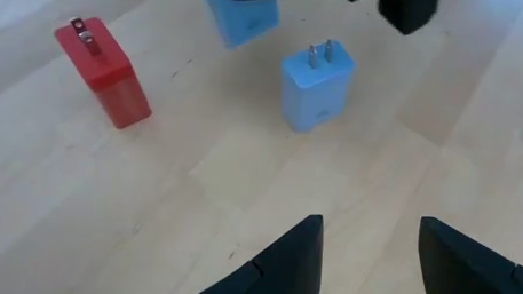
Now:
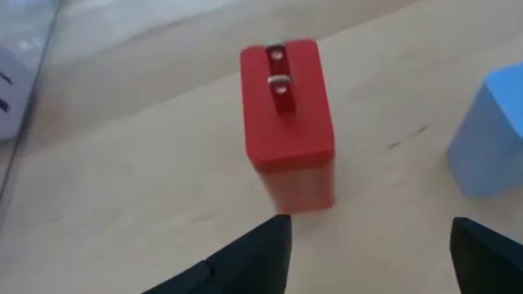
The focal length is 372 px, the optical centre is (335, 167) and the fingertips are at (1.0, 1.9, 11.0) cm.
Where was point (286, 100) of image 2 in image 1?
[94, 46]
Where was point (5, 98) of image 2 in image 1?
out of view
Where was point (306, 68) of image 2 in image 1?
[100, 32]
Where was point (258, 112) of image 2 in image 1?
[79, 58]
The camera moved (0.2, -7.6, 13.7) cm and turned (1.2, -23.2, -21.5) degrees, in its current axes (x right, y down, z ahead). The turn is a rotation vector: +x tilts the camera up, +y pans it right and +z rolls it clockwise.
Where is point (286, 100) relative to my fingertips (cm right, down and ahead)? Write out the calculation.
Match in image 1: (94, 46)
Lens distortion: small
With the camera's turn undone = (94, 46) rotated by (-1.2, 23.2, 21.5) degrees = (318, 26)
Disparity in y = 26 - 100 = -74 px
Pixels from centre = 26 - 167 = -141 px
Depth = (focal length × move down - pixels from centre × move ahead) / disparity = (372 × (-7.6) - (-141) × 13.7) / (-74) = (-2827.2 - (-1931.7)) / (-74) = -895.5 / (-74) = 12.1 cm
Right of the camera = (x - centre x) × depth / focal length = (286 - 335) × 12.1 / 372 = -1.6 cm
Down from the camera = (y - centre y) × depth / focal length = (100 - 167) × 12.1 / 372 = -2.2 cm
Offset = (right, down, depth) - fingertips = (-1.6, -2.2, 12.1) - (1.0, 1.9, 11.0) = (-2.6, -4.1, 1.1) cm
Between the fingers? no
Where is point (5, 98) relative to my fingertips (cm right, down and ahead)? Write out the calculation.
Match in image 1: out of view, so can't triangulate
Estimated depth ≈ 17.0 cm
Right of the camera ≈ -15.3 cm
Down from the camera ≈ -3.2 cm
Offset = (right, down, depth) - fingertips = (-15.3, -3.2, 17.0) - (1.0, 1.9, 11.0) = (-16.3, -5.1, 6.0) cm
Between the fingers? no
